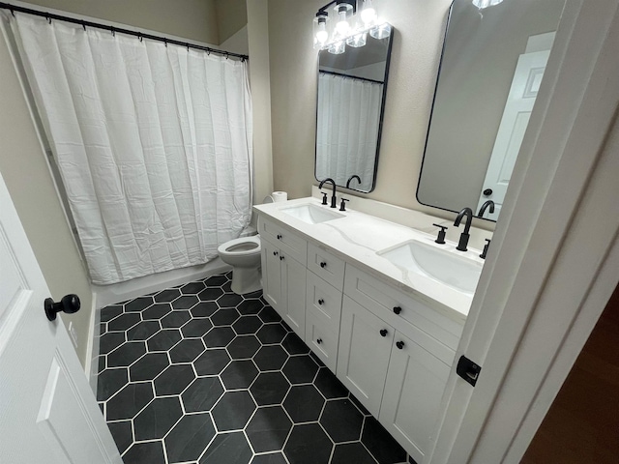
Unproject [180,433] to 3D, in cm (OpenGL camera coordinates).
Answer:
(-61, -95, -121)

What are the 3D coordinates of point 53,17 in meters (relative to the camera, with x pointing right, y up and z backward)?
(-1.46, 1.22, -1.46)

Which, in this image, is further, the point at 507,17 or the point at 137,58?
the point at 137,58

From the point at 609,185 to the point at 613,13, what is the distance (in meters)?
0.19

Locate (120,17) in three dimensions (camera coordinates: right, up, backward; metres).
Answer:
(-1.53, 1.74, -2.08)

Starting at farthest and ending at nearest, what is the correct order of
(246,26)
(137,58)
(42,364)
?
(246,26) → (137,58) → (42,364)

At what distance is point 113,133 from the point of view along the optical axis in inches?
69.9

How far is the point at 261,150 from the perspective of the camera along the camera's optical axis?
8.08 feet

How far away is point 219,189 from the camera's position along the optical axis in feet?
7.59

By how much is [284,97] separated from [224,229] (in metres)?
1.31

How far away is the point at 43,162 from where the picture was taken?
1499mm

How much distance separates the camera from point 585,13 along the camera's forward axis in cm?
31

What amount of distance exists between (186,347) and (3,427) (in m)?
1.41

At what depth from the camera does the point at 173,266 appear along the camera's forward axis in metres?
2.27

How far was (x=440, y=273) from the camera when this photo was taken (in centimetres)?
119

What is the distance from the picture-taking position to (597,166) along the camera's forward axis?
0.31m

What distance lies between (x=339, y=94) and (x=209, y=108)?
1.06 metres

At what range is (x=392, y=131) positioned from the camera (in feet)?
4.78

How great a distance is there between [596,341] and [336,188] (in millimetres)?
1660

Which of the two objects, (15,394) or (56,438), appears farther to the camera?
(56,438)

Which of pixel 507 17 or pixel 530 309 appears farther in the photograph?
pixel 507 17

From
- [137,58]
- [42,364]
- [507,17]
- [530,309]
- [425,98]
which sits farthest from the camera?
[137,58]

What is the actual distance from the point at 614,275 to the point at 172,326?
217 cm
